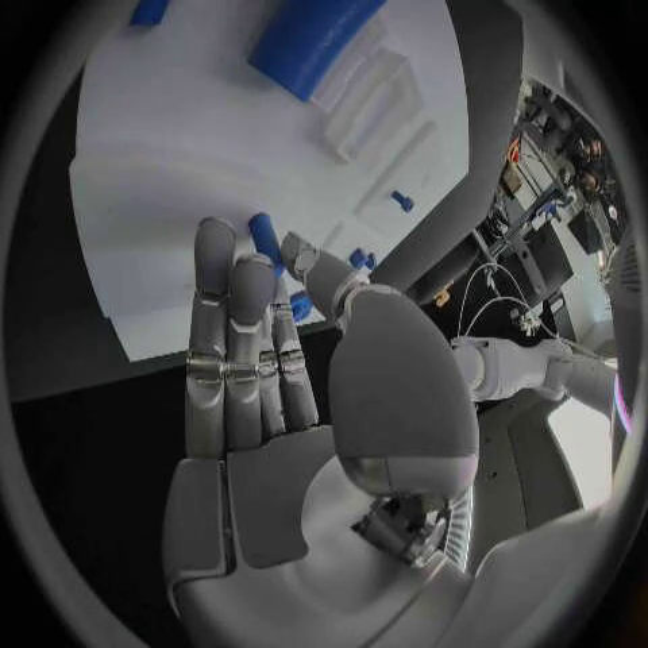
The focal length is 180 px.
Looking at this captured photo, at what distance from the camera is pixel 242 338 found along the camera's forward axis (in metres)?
0.08

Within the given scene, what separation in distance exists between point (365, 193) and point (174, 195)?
164 mm

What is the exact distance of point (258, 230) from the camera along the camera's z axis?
11.2 centimetres

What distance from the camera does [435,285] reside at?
1183mm

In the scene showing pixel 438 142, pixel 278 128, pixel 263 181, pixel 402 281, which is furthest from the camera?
pixel 402 281

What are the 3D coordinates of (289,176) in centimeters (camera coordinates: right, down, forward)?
(-2.1, -8.4, 11.2)

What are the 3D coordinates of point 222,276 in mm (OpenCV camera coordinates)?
(-42, -17, 72)

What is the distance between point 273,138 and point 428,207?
258mm

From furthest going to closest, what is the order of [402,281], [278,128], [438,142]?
[402,281], [438,142], [278,128]

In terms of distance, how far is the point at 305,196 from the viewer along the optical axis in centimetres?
13.5

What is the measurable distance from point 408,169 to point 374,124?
2.69 inches

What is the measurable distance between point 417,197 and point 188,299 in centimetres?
28.4

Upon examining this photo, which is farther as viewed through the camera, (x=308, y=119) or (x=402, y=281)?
(x=402, y=281)

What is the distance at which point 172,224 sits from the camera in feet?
0.28

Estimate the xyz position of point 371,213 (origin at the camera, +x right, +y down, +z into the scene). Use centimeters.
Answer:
(6.1, -10.0, 18.8)

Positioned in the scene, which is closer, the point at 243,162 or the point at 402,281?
the point at 243,162

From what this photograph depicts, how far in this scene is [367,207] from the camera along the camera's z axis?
176 mm

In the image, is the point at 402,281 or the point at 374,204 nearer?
the point at 374,204

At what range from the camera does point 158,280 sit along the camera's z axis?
107mm

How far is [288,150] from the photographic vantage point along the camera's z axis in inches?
3.80

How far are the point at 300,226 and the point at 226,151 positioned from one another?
0.292 ft

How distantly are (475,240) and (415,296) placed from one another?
1.791 ft

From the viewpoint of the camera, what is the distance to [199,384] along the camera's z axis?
0.07 metres
